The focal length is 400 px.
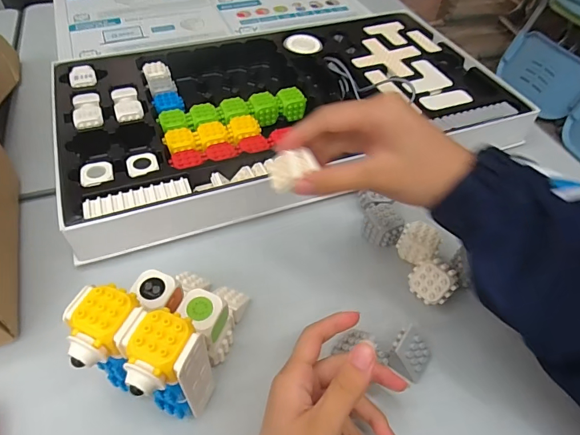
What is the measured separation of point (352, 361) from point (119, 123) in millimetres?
352

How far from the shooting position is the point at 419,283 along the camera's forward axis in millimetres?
369

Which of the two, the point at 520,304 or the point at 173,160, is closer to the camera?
the point at 520,304

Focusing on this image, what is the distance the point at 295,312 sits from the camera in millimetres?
367

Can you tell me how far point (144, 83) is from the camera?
49.5 cm

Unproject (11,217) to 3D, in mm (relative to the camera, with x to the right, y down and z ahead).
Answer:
(-272, 0, 385)

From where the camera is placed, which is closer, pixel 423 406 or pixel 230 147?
pixel 423 406

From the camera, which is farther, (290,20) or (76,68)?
(290,20)

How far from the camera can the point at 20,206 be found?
41.6 centimetres

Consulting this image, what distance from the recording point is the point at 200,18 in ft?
2.26

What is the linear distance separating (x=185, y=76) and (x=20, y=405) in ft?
1.42

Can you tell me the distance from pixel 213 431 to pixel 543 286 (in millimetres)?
241

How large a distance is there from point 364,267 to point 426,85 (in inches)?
11.21

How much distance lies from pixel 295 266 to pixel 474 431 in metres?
0.20

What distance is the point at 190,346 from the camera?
0.769 feet

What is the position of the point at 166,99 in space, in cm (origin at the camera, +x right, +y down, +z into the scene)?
(-15.2, -14.6, 49.0)

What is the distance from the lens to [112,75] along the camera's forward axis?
495 mm

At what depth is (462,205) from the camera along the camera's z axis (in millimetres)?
264

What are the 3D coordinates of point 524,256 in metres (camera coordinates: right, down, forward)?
(0.141, 0.023, 0.249)

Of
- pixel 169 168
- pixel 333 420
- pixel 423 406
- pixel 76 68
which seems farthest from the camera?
pixel 76 68

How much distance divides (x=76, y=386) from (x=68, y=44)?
53.2cm

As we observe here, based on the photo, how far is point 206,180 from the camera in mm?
405

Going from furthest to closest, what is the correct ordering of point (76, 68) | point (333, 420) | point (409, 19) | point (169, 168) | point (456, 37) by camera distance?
point (456, 37) > point (409, 19) > point (76, 68) > point (169, 168) > point (333, 420)
